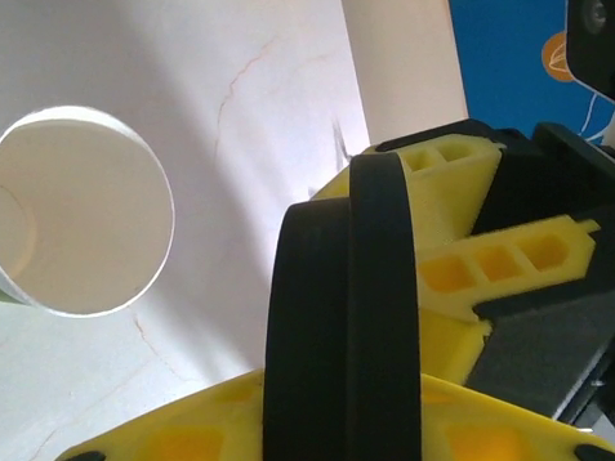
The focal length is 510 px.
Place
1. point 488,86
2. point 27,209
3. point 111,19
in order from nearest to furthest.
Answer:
point 27,209, point 111,19, point 488,86

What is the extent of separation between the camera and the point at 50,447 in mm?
301

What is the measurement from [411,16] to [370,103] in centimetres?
13.5

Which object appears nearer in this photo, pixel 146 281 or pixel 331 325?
pixel 331 325

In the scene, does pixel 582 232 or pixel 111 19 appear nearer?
pixel 582 232

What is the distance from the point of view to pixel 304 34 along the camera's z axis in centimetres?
57.9

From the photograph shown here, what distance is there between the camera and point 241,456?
6.4cm

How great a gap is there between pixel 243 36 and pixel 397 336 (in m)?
0.468

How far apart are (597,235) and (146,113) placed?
1.103ft

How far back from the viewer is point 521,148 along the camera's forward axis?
5.96 inches

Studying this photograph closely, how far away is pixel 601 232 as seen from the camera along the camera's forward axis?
11.2 cm

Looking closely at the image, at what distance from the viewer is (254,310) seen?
461mm

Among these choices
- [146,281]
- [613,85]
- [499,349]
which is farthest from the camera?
[146,281]

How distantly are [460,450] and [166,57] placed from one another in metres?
0.392

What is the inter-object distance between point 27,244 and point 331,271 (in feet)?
0.884

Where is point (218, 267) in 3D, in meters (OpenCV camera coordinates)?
(-0.074, 0.030, 0.428)

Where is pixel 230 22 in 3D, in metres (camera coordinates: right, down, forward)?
(-0.072, -0.195, 0.469)

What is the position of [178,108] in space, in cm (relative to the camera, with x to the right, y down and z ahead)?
(-10.3, -9.8, 40.5)

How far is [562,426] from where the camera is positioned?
0.224 ft

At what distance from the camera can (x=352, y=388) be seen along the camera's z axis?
61 millimetres

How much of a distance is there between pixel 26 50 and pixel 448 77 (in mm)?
530

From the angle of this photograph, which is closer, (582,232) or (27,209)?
(582,232)

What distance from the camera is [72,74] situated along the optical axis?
0.331 metres
